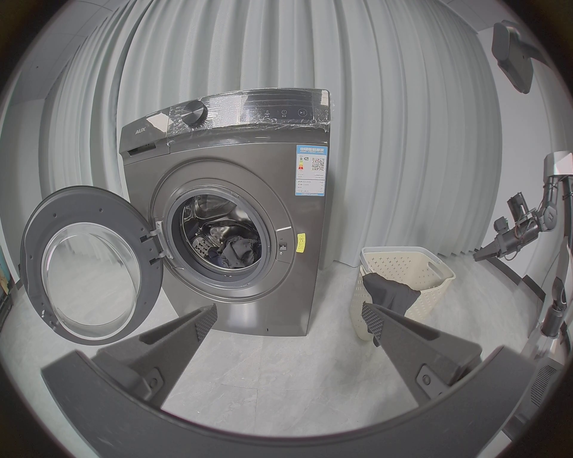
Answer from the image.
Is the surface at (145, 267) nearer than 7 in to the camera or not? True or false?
False.
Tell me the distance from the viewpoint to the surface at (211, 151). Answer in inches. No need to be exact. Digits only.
12
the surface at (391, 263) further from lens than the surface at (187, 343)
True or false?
True.
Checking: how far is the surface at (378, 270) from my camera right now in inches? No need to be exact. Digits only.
26
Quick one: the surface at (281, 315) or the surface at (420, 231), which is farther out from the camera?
surface at (420, 231)
